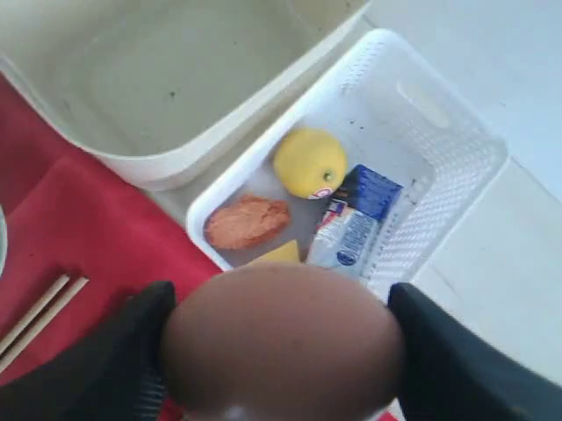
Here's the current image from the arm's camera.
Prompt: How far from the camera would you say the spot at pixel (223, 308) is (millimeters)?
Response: Approximately 91 millimetres.

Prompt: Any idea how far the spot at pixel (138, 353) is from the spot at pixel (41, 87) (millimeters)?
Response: Around 331 millimetres, point to point.

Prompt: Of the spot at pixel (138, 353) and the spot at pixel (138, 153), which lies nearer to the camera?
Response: The spot at pixel (138, 353) is nearer the lens.

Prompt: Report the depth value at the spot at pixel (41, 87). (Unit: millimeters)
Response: 353 millimetres, roughly.

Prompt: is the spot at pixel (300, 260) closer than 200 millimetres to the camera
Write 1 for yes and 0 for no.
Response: 0

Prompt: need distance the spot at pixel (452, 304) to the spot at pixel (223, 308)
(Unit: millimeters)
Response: ~348 millimetres

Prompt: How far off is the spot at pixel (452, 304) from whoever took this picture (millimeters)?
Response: I'd say 387 millimetres.

